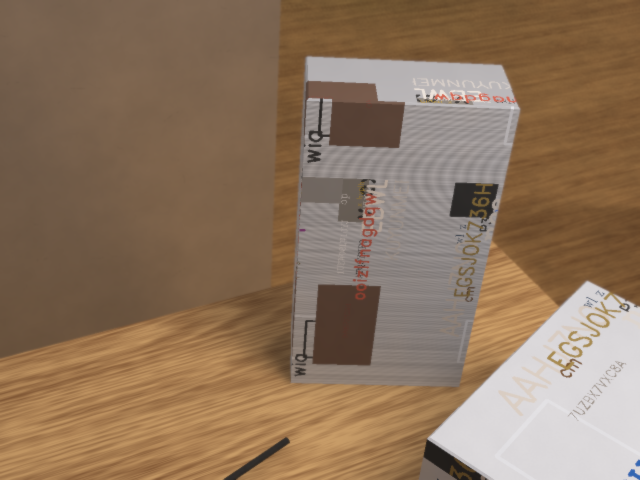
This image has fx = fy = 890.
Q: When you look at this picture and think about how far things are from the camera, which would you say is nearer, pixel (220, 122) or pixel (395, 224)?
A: pixel (395, 224)
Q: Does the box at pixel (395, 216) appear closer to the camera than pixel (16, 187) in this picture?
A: yes
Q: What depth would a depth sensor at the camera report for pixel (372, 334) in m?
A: 0.437 m
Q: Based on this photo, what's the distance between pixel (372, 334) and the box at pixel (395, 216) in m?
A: 0.072 m
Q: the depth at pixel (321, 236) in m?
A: 0.400 m
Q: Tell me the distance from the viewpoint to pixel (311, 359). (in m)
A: 0.446 m
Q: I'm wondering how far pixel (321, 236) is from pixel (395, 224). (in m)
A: 0.034 m
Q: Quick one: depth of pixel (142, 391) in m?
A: 0.447 m
